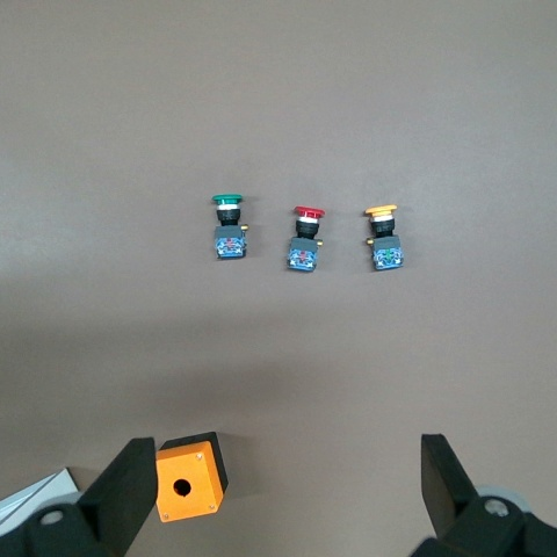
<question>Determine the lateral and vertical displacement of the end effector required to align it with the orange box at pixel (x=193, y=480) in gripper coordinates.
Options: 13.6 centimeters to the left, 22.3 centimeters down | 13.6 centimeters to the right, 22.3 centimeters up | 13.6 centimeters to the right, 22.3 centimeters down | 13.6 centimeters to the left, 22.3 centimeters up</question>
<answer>13.6 centimeters to the left, 22.3 centimeters down</answer>
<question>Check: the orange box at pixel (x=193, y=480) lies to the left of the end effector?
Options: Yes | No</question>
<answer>Yes</answer>
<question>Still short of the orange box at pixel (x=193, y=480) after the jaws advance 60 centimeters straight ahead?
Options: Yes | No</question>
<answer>No</answer>
